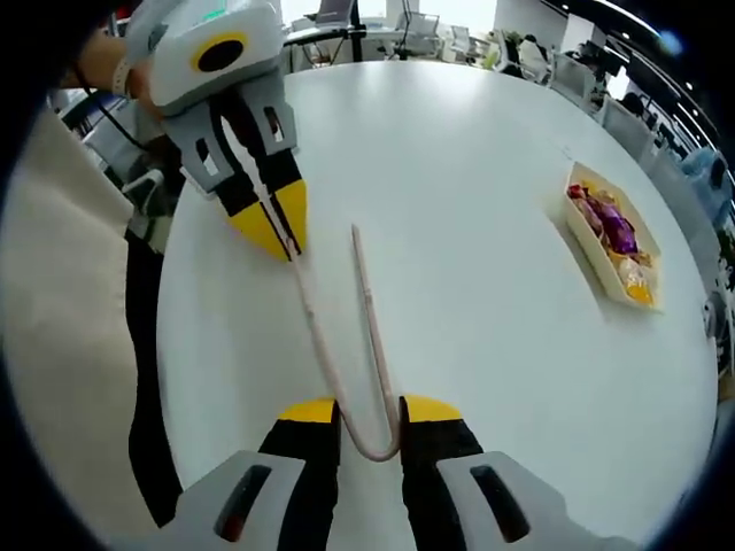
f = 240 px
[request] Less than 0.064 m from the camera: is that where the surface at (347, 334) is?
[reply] No
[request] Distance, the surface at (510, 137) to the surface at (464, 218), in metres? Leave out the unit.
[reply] 0.212
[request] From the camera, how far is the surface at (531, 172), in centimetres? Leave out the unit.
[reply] 22.4
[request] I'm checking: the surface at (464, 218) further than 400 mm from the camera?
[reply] No
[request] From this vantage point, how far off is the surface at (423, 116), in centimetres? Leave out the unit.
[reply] 27.2
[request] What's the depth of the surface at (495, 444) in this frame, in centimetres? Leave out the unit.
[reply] 11.3
